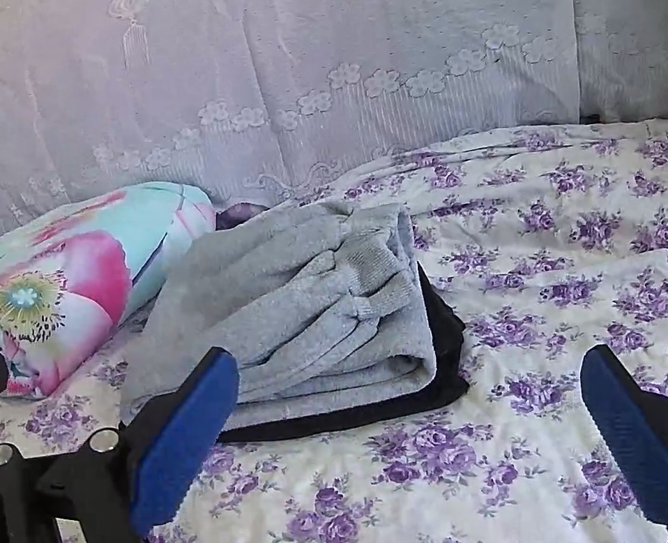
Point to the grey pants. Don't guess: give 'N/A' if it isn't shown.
<298, 306>

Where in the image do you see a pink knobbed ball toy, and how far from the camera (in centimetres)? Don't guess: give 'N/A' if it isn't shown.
N/A

